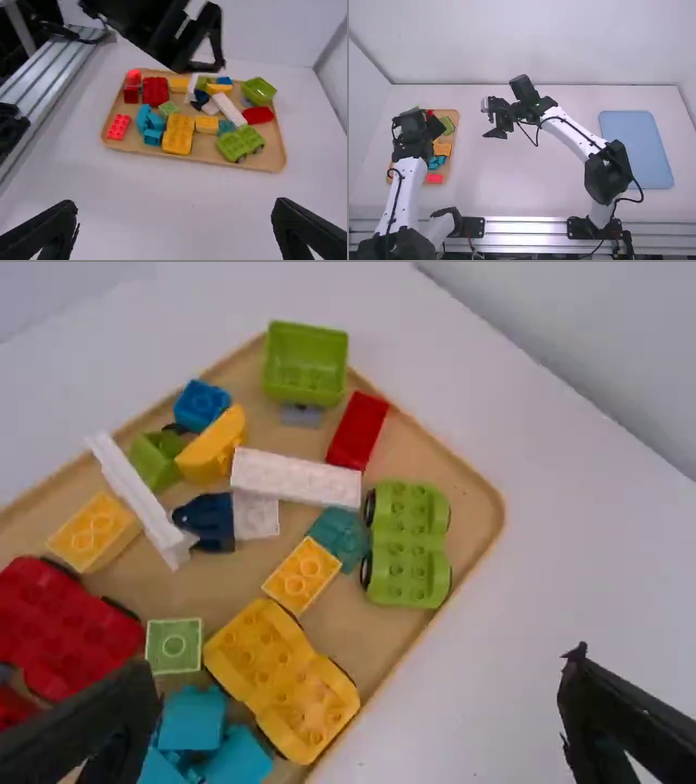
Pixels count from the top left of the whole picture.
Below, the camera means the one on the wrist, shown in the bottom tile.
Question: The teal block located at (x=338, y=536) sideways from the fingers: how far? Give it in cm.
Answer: From here, 1.4 centimetres left.

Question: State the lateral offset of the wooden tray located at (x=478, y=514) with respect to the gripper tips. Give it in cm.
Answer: Just about 10.0 centimetres right.

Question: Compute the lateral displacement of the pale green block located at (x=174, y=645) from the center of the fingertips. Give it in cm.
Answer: 11.3 centimetres left, approximately.

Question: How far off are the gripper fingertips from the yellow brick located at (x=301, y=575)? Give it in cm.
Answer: 19.8 centimetres away.

